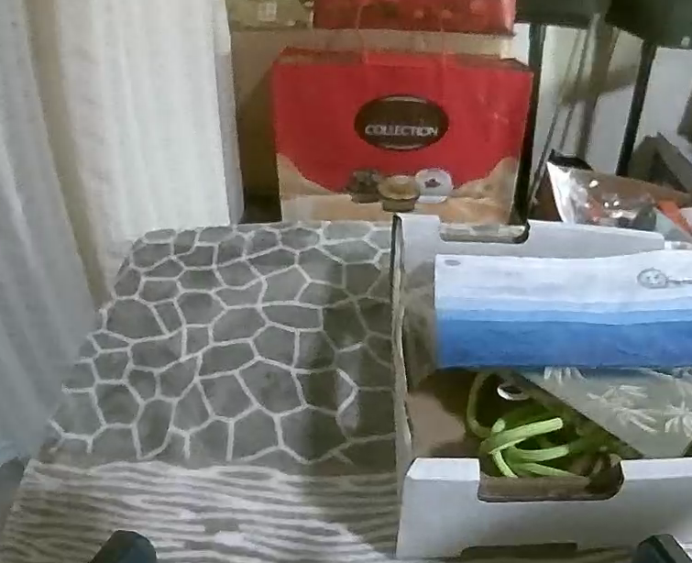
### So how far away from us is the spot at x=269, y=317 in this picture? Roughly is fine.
35 centimetres

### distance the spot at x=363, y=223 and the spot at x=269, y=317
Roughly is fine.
13 centimetres

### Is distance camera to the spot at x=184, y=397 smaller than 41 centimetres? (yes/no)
yes

